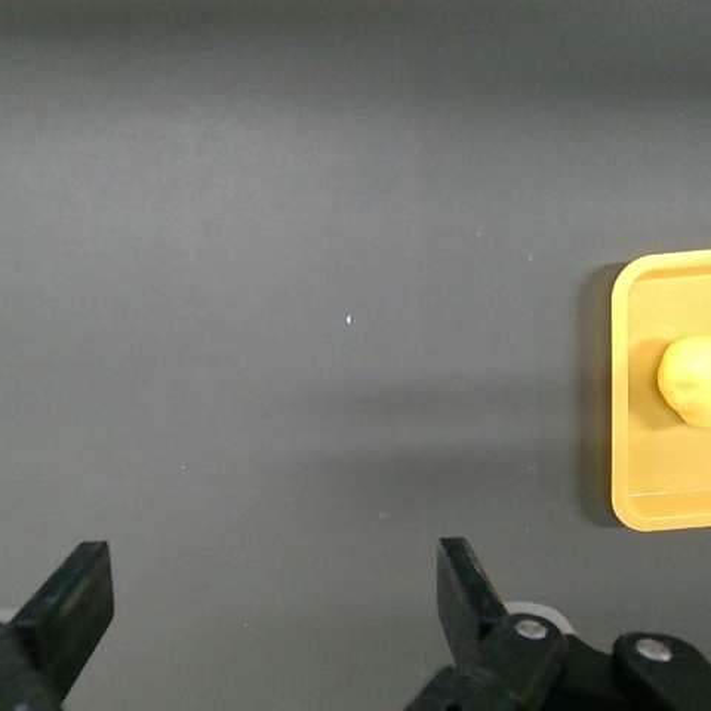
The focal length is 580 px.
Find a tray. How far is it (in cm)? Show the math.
Position in the image: (693, 499)
Opposite edges: (695, 251), (695, 526)
Span in pixels = 526 − 251 = 275 px
Actual span ≈ 26.4 cm
Distance = focal length × actual span / span in pixels = 580 × 26.4 / 275 = 55.7 cm
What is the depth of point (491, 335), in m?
0.55
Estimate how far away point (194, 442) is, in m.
0.57
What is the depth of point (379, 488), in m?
0.57
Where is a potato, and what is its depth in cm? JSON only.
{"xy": [702, 382], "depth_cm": 50.3}
